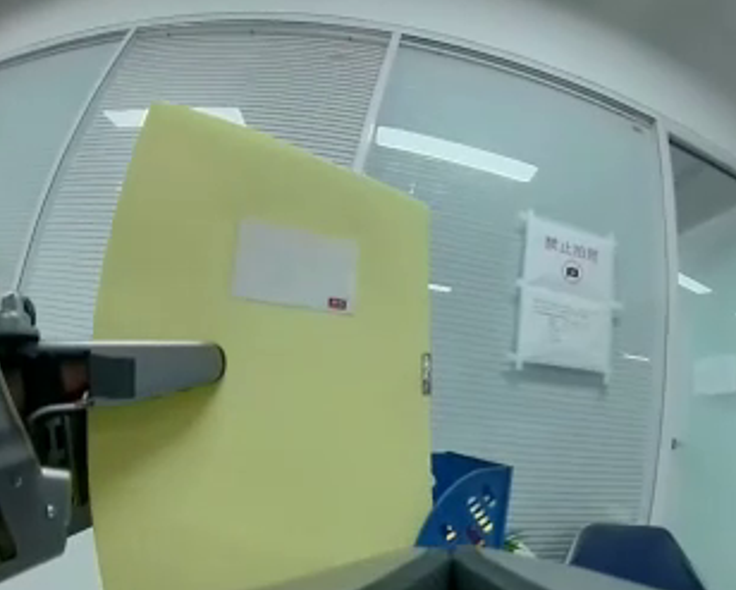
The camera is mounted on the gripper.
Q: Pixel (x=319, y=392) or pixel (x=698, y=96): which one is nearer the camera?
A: pixel (x=319, y=392)
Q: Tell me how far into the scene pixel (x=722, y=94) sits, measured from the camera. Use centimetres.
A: approximately 131.0 centimetres
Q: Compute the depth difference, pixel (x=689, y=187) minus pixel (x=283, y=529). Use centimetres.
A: approximately 99.1 centimetres
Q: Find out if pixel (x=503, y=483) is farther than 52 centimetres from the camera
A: no
